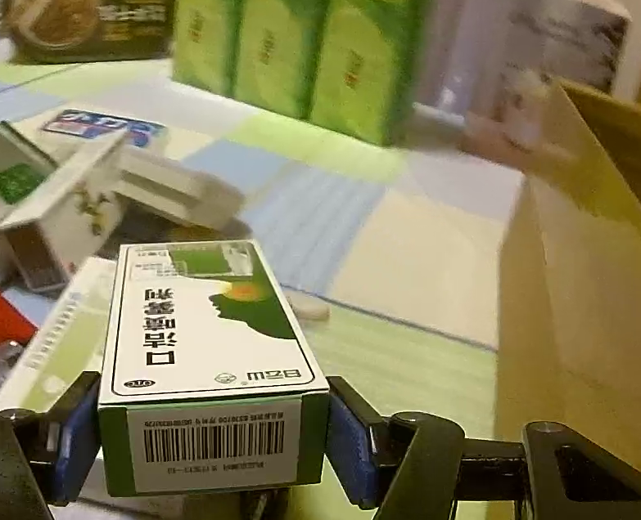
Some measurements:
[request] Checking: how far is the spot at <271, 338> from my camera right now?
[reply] Its depth is about 5.5 inches.
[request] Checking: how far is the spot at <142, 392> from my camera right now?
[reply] Its depth is about 4.6 inches.
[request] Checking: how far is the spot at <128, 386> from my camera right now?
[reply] Its depth is about 4.7 inches.
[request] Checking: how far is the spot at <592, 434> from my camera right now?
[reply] Its depth is about 5.5 inches.
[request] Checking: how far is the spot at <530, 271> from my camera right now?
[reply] Its depth is about 11.1 inches.
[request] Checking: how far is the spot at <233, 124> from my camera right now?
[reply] Its depth is about 20.8 inches.
